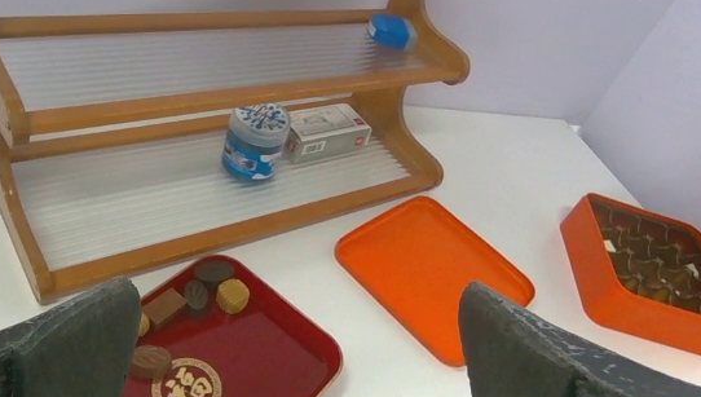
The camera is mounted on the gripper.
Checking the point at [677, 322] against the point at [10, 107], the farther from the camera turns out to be the point at [677, 322].
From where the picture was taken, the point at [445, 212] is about 708 mm away.
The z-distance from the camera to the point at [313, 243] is 607 mm.
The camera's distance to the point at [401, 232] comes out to 667 mm.
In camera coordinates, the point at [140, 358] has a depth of 432 mm.
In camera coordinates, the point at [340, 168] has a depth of 711 mm.
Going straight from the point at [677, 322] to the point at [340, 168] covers 432 mm.
